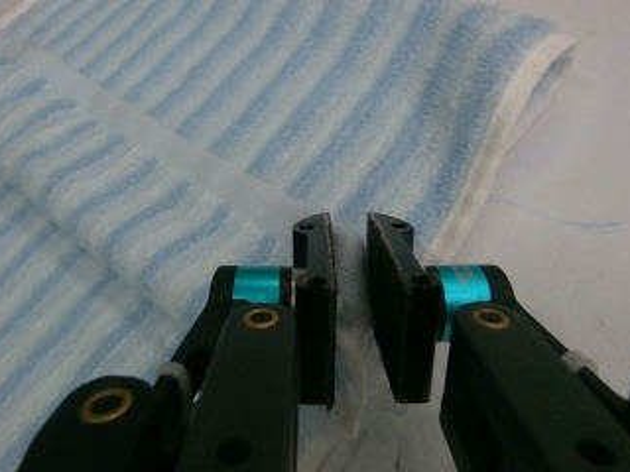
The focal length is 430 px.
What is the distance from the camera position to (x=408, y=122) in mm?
130

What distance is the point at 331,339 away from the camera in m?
0.08

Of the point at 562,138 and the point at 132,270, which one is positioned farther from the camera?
the point at 562,138

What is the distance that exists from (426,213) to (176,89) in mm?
126

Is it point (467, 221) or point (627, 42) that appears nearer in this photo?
point (467, 221)

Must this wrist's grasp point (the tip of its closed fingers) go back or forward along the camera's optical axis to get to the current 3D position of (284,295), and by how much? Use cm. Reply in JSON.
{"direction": "back", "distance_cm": 3.3}

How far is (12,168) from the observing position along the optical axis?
164 mm

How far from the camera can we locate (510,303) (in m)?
0.08

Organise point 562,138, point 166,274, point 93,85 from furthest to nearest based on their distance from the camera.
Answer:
point 93,85 > point 562,138 > point 166,274

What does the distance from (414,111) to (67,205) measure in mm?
120

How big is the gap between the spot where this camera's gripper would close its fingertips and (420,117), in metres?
0.05

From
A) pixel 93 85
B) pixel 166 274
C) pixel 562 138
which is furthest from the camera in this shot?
pixel 93 85

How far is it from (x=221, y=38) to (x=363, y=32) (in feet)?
0.22

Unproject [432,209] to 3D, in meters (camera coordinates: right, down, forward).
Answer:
(0.028, -0.006, 0.103)

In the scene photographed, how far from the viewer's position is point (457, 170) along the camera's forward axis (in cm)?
10.8

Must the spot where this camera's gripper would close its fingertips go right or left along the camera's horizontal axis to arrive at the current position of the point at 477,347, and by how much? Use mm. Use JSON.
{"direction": "right", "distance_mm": 17}

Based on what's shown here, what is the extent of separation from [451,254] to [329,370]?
0.04 m

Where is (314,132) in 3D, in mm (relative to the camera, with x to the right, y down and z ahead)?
(0, -33, 138)

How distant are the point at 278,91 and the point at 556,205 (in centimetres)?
10.4

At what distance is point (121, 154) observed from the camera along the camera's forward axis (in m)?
0.16

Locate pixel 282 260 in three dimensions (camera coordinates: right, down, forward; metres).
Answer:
(-0.008, 0.006, 0.105)

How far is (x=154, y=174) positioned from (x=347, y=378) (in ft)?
0.32

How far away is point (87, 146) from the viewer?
16.5cm

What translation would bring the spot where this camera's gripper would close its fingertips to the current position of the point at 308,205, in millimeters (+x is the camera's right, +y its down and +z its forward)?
(-8, -15, 3)

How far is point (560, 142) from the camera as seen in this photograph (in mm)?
133

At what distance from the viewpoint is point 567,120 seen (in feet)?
0.45

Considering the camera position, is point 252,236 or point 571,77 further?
point 571,77
